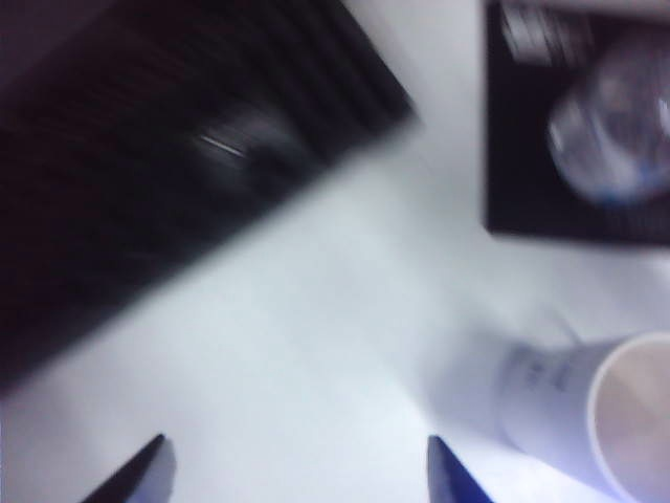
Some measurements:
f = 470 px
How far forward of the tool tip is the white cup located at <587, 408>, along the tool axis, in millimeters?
About 95mm
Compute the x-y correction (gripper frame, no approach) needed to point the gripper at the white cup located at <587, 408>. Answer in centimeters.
Right 12cm and down 9cm
